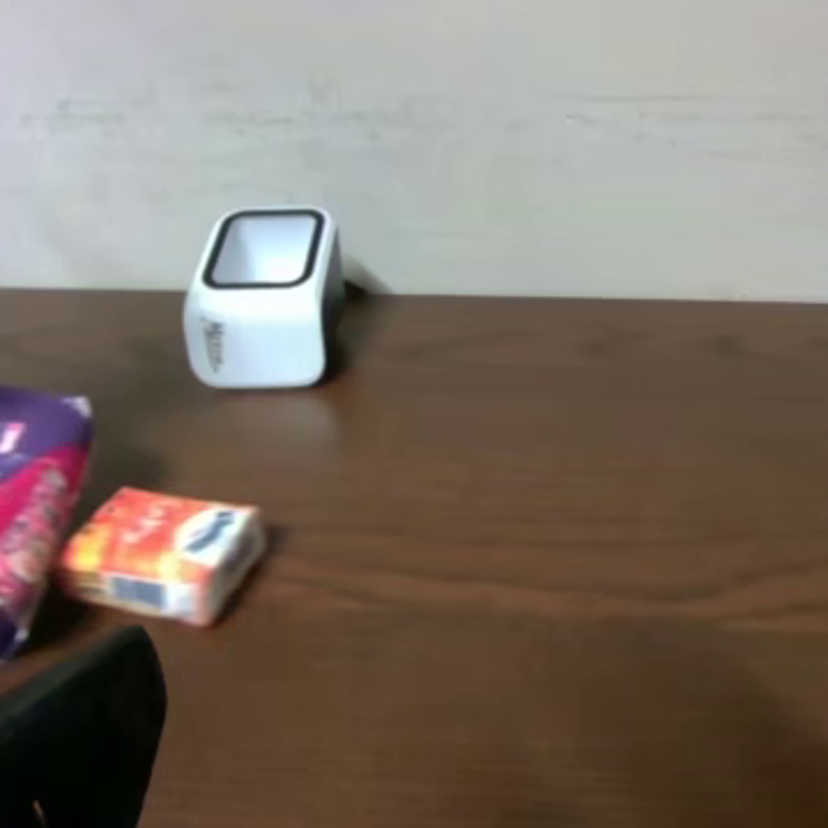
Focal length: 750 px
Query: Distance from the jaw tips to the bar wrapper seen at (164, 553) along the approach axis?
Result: 186 mm
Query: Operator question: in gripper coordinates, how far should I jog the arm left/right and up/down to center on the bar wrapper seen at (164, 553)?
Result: left: 151 mm and down: 112 mm
